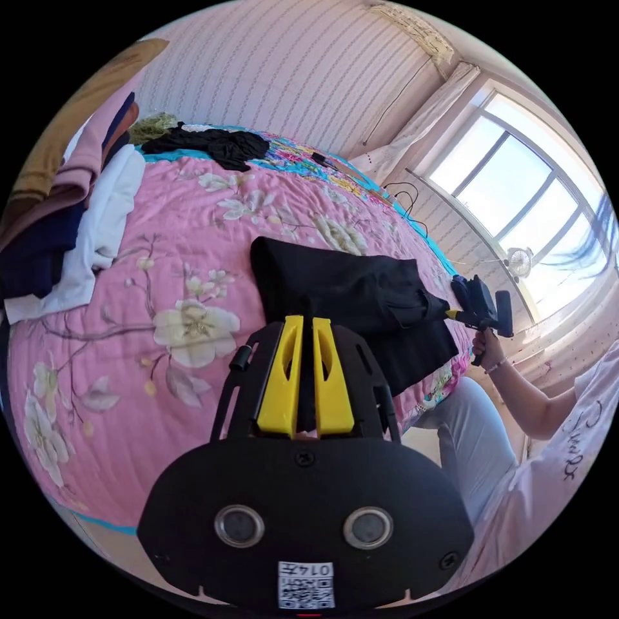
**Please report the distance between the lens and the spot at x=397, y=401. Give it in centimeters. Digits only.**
27.1

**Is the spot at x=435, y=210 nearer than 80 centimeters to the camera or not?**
No.

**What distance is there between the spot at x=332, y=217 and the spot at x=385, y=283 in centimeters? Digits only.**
27.9

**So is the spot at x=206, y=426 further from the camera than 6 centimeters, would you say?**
Yes.

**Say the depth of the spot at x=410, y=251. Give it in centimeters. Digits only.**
68.8

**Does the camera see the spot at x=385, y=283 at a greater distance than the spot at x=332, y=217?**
No.

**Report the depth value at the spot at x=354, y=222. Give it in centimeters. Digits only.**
56.5

